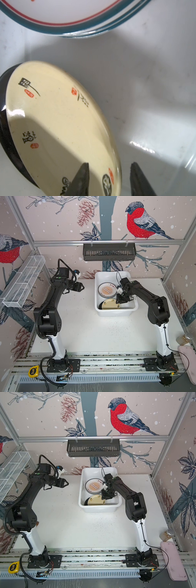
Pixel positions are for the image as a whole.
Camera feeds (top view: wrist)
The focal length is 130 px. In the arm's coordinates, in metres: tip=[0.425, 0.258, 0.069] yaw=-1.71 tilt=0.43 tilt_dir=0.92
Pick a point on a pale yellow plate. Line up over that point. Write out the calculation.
Pale yellow plate: at (61, 125)
Spot straight below the gripper: (111, 163)
Error right in the picture ~ -0.066 m
Error up in the picture ~ 0.007 m
Picture right, in the arm's axes = (cos(yaw), sin(yaw)) = (cos(-1.71), sin(-1.71)) = (-0.139, -0.990)
Picture up, in the arm's axes = (-sin(yaw), cos(yaw)) = (0.990, -0.139)
Move = error right * picture right + error up * picture up = -0.066 * (-0.139, -0.990) + 0.007 * (0.990, -0.139) = (0.016, 0.064) m
Goal = tip + move = (0.425, 0.258) + (0.016, 0.064) = (0.441, 0.322) m
Distance to move = sqrt(0.016**2 + 0.064**2) = 0.066 m
Lined up before the move (within 0.02 m)? 0.066 >= 0.02, so no
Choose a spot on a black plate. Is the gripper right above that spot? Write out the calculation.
Black plate: at (0, 109)
Spot straight below the gripper: (111, 163)
Error right in the picture ~ -0.150 m
Error up in the picture ~ 0.015 m
Picture right, in the arm's axes = (cos(yaw), sin(yaw)) = (cos(-1.71), sin(-1.71)) = (-0.139, -0.990)
Picture up, in the arm's axes = (-sin(yaw), cos(yaw)) = (0.990, -0.139)
Move = error right * picture right + error up * picture up = -0.150 * (-0.139, -0.990) + 0.015 * (0.990, -0.139) = (0.036, 0.146) m
Goal = tip + move = (0.425, 0.258) + (0.036, 0.146) = (0.461, 0.404) m
Distance to move = sqrt(0.036**2 + 0.146**2) = 0.150 m
Lined up (within 0.02 m)? 0.150 >= 0.02, so no
